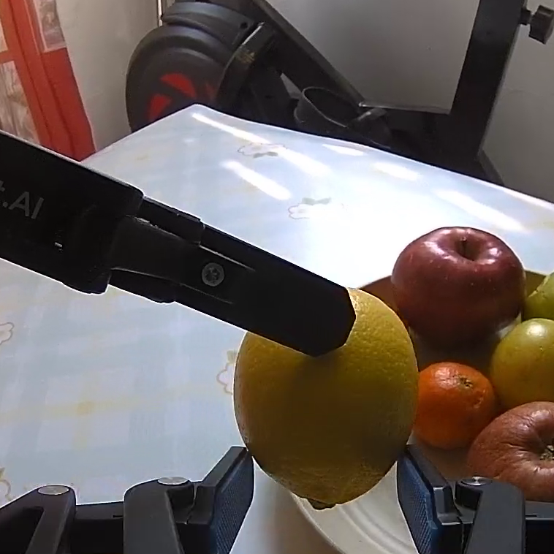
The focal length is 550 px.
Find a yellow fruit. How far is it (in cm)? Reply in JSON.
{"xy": [323, 425], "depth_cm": 12.4}
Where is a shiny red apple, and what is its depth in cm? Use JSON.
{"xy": [457, 283], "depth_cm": 25.2}
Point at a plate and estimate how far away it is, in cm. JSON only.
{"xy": [368, 530], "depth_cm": 21.3}
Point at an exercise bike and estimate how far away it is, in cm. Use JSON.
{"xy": [222, 49], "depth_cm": 90.5}
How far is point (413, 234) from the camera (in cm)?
38.1
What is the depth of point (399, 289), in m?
0.271
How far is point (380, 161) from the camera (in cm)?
47.4
